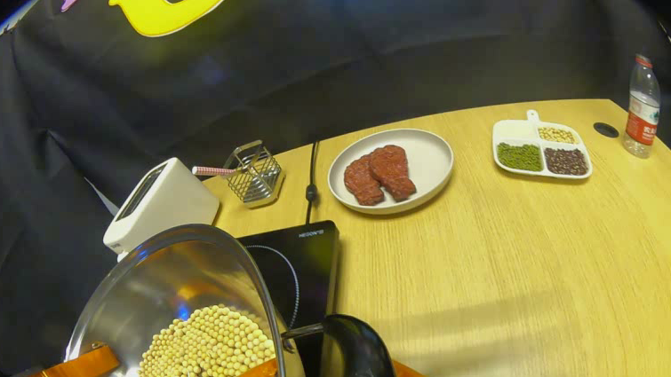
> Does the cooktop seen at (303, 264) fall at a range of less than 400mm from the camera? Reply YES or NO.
YES
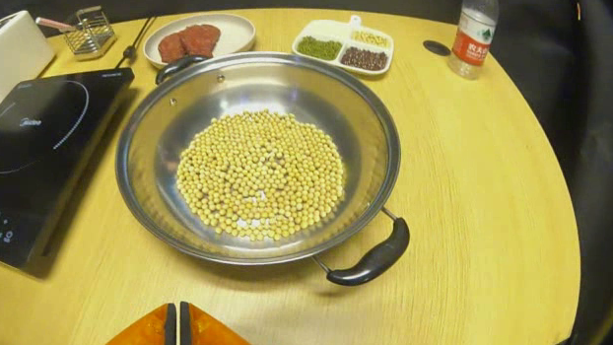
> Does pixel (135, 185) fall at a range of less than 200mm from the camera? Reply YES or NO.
NO
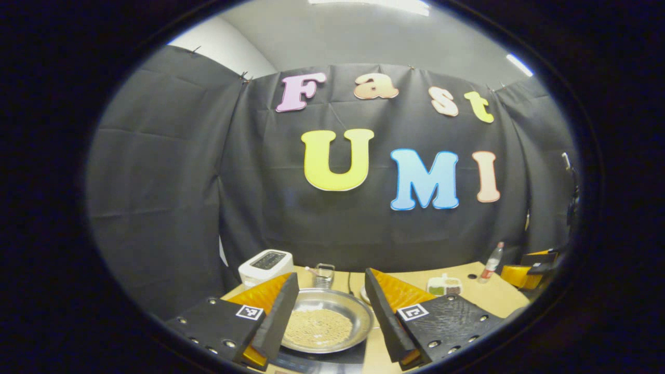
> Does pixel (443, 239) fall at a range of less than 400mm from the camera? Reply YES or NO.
NO
